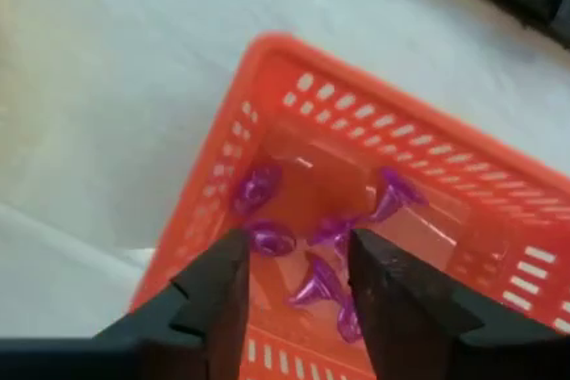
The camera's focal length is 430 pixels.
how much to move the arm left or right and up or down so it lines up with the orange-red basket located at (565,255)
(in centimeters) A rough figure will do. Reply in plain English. 10cm right and 3cm down, then it's aligned.
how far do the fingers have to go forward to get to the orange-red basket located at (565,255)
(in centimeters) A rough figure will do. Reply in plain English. 5cm in the pointing direction.
